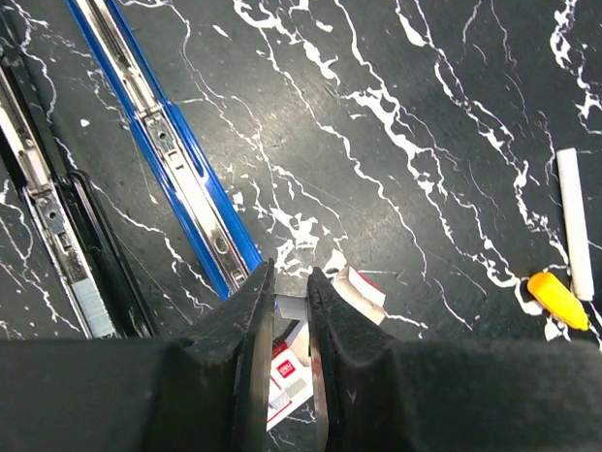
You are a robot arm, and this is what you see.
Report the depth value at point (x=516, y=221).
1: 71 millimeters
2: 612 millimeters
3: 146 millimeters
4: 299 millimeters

4

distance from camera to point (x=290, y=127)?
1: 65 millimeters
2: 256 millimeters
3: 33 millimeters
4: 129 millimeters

2

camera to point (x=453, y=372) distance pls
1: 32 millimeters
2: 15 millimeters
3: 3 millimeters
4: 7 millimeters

1

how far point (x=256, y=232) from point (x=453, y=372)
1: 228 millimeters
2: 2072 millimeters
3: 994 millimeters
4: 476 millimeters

1

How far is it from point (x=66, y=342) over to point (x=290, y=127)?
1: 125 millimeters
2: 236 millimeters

2

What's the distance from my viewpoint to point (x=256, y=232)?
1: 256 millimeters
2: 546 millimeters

1

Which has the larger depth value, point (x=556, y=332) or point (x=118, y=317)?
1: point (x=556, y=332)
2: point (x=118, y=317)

1

